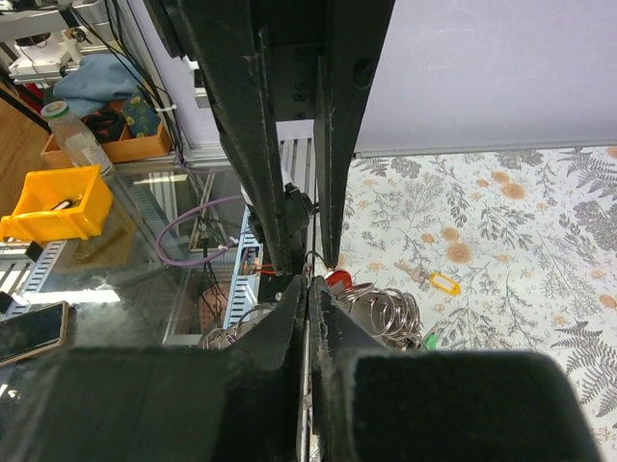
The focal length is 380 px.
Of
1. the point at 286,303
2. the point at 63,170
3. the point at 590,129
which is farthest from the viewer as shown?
the point at 590,129

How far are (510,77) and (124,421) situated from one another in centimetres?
83.4

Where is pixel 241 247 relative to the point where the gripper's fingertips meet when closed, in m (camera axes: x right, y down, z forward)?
(-0.121, 0.003, 0.505)

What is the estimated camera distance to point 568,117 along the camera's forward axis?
76.3 centimetres

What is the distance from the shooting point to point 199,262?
63.8 centimetres

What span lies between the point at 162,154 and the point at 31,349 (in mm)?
451

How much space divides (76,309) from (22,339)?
0.079 meters

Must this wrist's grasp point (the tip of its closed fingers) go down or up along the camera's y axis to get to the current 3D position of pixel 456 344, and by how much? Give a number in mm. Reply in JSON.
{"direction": "down", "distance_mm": 130}

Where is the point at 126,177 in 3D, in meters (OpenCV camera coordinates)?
(-0.398, -0.124, 0.806)

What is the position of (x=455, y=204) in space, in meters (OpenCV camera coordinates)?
(0.255, -0.055, 0.670)

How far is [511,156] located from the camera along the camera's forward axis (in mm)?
733

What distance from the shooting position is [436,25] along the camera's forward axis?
0.634 metres

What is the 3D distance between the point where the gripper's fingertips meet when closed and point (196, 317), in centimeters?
47.8

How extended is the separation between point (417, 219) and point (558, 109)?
1.297 ft

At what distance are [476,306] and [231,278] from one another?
0.378m

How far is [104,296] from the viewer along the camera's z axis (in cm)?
61.7

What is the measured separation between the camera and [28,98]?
1423mm

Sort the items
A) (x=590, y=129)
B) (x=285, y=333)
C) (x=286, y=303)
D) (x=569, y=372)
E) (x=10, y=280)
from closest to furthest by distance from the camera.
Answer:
1. (x=285, y=333)
2. (x=286, y=303)
3. (x=569, y=372)
4. (x=10, y=280)
5. (x=590, y=129)

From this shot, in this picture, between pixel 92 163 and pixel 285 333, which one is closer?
pixel 285 333

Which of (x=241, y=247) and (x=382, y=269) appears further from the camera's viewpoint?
(x=241, y=247)

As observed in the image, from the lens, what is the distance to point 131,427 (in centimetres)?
3.0

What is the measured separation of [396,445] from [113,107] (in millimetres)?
1000

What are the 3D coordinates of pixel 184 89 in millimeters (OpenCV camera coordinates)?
(-250, -286, 737)

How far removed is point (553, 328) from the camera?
0.513m

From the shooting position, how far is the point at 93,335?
1.885 ft

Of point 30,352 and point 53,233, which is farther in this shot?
point 53,233

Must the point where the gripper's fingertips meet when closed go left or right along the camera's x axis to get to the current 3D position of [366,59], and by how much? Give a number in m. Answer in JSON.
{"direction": "right", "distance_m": 0.019}
